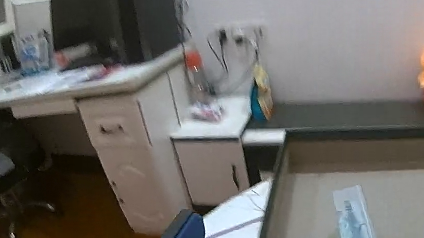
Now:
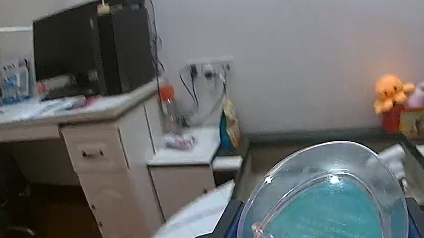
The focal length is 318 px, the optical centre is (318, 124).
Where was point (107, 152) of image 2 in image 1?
[127, 127]
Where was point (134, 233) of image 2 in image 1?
[157, 210]
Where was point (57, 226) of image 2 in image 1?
[79, 200]
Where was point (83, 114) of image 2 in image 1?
[100, 88]
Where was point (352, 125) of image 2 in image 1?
[394, 97]
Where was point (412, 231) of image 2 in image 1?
on the gripper
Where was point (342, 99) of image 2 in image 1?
[384, 70]
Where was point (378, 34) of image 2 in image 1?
out of view
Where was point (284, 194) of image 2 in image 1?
moved
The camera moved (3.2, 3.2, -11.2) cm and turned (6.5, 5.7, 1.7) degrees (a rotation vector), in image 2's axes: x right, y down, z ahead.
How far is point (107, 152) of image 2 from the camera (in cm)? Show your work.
In image 1: (127, 127)
Lens distortion: too large to triangulate
Depth ≈ 99.9 cm
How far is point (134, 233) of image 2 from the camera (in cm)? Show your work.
In image 1: (157, 210)
Lens distortion: too large to triangulate
Depth ≈ 114.0 cm
